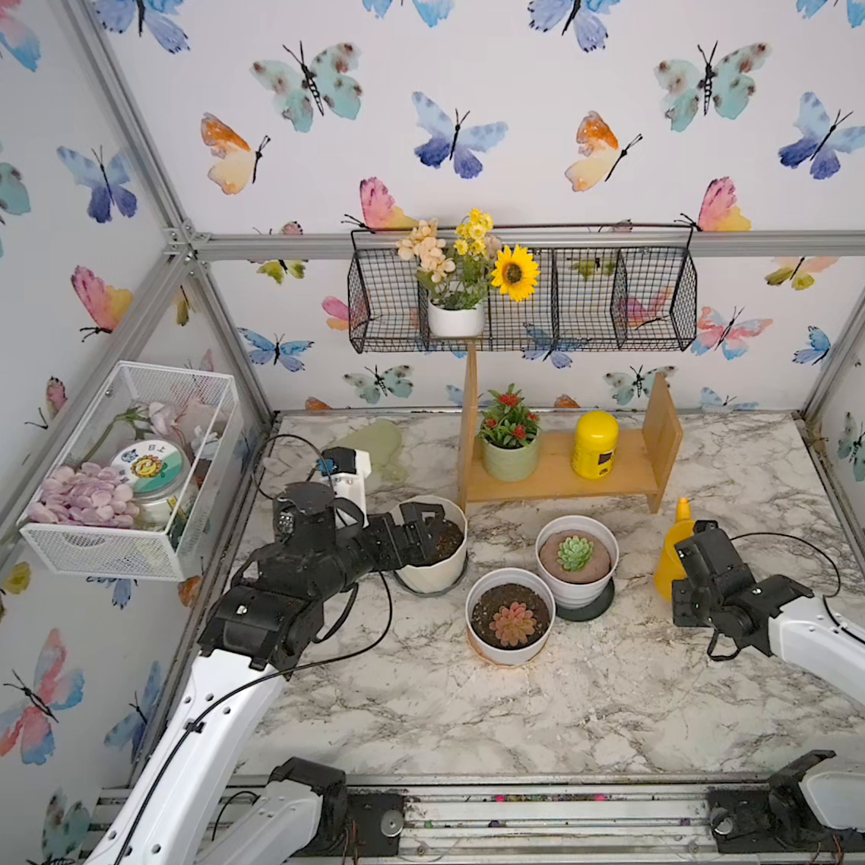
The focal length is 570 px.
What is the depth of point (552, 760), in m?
0.808
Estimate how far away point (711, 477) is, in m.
1.133
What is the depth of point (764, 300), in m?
1.044
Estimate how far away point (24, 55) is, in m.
0.670
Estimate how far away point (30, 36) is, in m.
0.679
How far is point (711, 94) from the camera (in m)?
0.809
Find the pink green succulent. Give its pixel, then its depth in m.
(511, 624), 0.824 m
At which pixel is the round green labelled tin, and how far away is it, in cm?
(150, 467), 66.7 cm
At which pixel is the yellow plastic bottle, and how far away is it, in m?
(597, 432), 0.959 m
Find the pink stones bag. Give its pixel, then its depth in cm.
(88, 493), 60.6 cm
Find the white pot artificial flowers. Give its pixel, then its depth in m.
(461, 273), 0.885 m
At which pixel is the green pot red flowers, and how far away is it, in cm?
(509, 430), 93.8 cm
